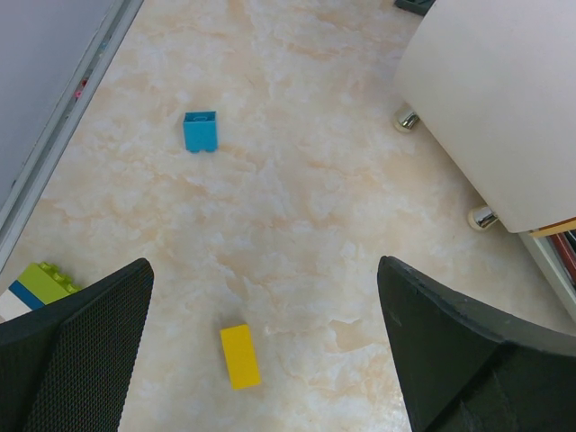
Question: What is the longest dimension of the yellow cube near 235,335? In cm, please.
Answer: 5.0

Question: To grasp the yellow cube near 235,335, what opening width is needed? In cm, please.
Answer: 2.5

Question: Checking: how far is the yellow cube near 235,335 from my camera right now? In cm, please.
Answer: 33.2

